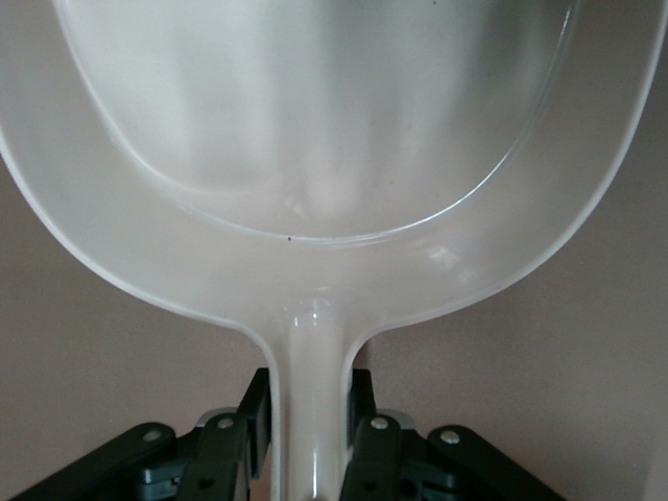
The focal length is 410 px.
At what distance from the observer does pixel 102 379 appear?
8.69 inches

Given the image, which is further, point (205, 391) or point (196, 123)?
point (205, 391)

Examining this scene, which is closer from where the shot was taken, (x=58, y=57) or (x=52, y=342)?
(x=58, y=57)

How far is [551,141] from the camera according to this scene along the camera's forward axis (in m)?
0.154

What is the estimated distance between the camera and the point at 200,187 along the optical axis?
17.9cm

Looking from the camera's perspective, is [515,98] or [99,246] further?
[515,98]

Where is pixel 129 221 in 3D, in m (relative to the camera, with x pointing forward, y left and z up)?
(0.155, 0.080, 0.013)

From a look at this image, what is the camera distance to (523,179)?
0.158m

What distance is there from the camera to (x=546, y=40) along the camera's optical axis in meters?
0.157

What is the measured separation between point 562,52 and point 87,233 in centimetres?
18.8

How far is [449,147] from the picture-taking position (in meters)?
0.172

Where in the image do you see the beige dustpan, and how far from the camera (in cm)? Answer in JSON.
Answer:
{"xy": [314, 157], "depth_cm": 17.6}

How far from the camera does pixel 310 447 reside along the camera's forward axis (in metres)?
0.138

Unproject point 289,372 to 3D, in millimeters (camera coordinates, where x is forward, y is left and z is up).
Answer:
(140, 16, -41)

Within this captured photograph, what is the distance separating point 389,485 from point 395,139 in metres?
0.132

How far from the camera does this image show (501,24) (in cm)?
15.7

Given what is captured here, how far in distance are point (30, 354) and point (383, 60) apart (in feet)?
0.764

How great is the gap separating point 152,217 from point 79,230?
1.24 inches
